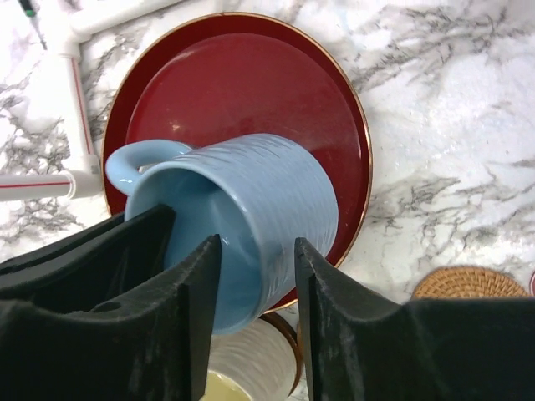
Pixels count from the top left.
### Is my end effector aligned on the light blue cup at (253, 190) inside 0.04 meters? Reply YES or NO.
YES.

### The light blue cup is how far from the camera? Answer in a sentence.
From the viewpoint of this photo, the light blue cup is 0.149 meters away.

